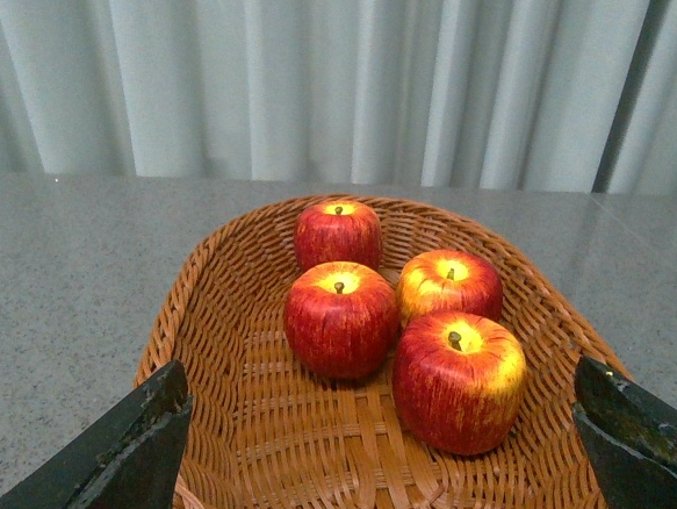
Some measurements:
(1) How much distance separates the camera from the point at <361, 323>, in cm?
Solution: 26.1
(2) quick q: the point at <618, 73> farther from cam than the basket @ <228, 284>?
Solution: Yep
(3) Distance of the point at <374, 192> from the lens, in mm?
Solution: 639
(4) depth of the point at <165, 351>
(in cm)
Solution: 23.5
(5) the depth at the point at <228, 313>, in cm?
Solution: 32.4
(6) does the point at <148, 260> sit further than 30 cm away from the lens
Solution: Yep
